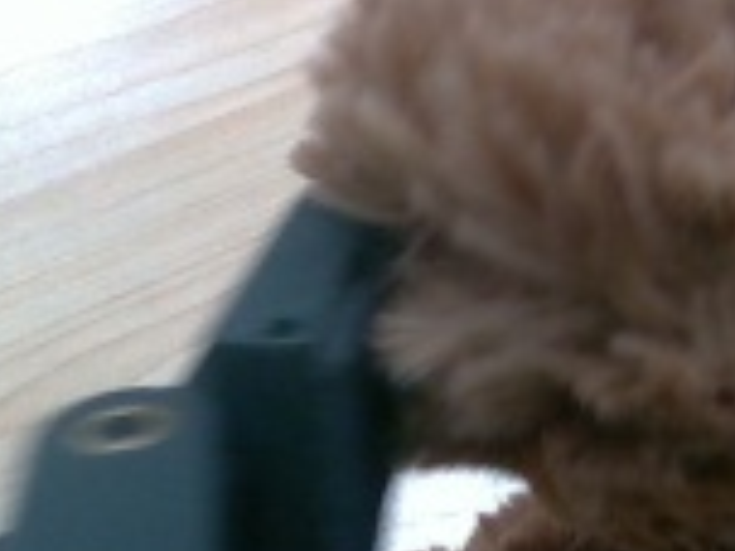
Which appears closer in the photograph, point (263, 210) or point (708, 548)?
point (708, 548)

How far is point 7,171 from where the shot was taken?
0.258 metres

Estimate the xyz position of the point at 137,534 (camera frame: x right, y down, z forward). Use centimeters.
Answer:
(-1.4, 1.6, 6.9)

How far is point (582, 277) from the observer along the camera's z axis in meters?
0.082

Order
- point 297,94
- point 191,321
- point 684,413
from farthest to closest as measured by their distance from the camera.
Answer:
point 297,94
point 191,321
point 684,413

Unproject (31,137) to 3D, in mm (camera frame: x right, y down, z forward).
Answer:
(-76, -32, 264)

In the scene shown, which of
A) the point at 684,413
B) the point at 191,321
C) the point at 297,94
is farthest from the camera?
the point at 297,94

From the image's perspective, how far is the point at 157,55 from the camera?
282mm

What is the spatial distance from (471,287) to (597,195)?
1.3 centimetres

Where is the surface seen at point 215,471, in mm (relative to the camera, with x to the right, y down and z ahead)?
(-10, 13, 75)

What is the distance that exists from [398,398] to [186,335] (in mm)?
156

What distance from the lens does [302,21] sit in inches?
11.61

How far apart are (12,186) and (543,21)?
0.195 m

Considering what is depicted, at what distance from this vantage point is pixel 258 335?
0.263ft

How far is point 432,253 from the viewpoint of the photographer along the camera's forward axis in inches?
3.49

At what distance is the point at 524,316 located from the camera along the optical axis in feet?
0.275

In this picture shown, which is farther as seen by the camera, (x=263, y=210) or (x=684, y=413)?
(x=263, y=210)

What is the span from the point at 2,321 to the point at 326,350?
17.3 cm

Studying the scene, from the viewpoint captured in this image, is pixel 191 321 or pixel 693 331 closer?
pixel 693 331

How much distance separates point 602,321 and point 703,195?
0.013m

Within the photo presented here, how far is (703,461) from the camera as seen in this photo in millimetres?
84

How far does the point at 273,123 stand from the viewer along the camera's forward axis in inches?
10.79

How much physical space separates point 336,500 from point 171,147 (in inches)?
7.75
